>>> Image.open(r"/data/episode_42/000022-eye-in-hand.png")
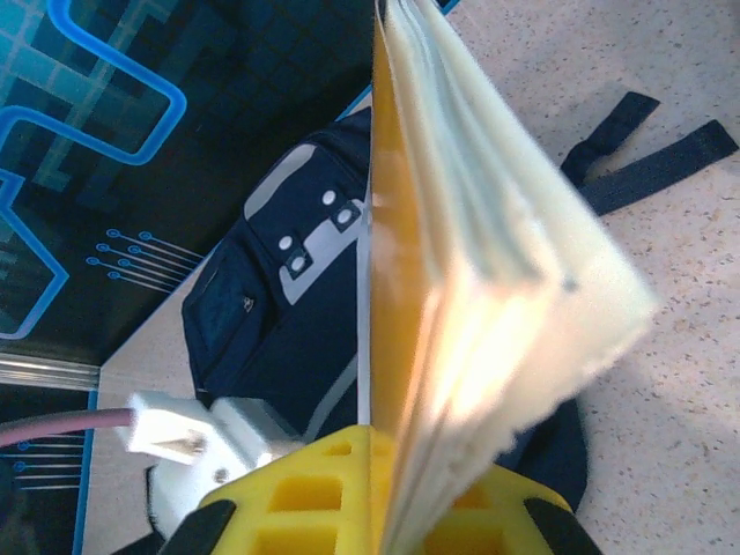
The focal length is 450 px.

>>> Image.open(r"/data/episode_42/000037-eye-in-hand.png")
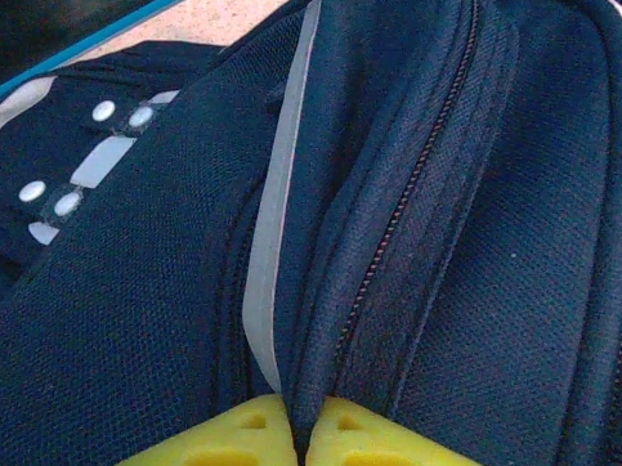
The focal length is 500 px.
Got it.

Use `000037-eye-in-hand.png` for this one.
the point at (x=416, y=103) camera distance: 0.093 m
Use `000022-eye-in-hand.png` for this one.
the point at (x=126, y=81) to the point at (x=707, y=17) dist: 0.531 m
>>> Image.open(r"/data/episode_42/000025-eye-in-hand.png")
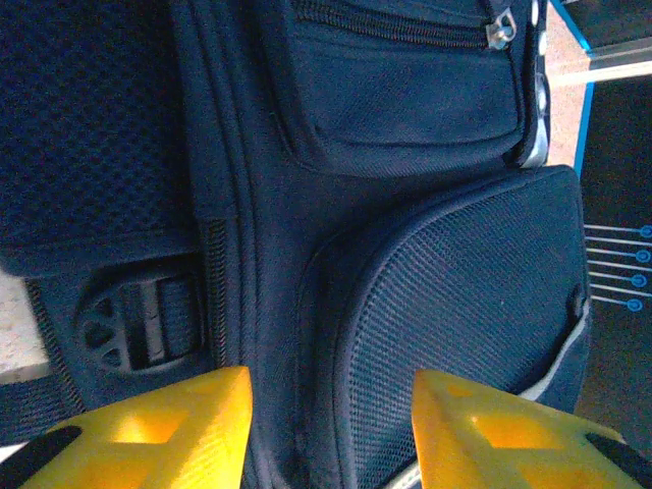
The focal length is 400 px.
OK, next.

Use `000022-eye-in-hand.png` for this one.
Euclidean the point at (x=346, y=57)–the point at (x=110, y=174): 0.335 m
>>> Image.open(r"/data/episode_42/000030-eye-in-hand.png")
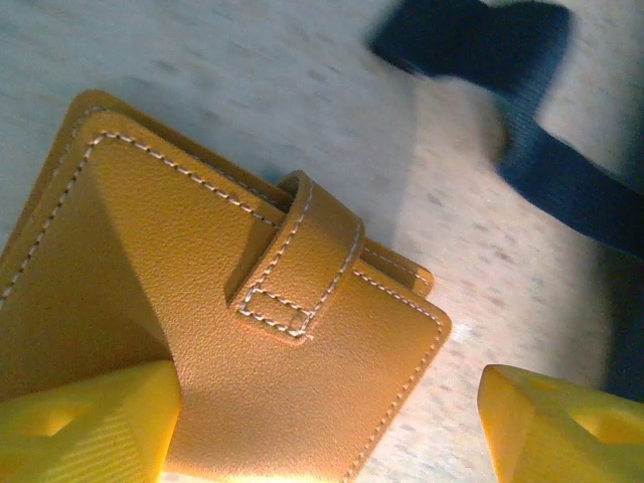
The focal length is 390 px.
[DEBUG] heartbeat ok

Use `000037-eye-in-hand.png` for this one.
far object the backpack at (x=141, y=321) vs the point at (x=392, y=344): The backpack at (x=141, y=321)
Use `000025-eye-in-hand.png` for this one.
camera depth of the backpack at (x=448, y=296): 0.151 m
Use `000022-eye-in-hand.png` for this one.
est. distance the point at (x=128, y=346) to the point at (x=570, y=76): 0.819 m
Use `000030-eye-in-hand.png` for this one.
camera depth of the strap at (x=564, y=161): 0.141 m
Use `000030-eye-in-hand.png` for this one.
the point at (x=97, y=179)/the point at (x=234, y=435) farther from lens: The point at (x=234, y=435)
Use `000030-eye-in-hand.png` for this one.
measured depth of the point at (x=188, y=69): 0.090 m
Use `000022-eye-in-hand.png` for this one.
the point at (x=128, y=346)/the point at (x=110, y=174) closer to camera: The point at (x=110, y=174)
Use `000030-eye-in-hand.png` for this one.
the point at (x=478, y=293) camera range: 0.144 m
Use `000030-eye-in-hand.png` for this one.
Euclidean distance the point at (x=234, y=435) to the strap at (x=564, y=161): 0.141 m
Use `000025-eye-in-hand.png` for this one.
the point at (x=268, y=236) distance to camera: 0.117 m
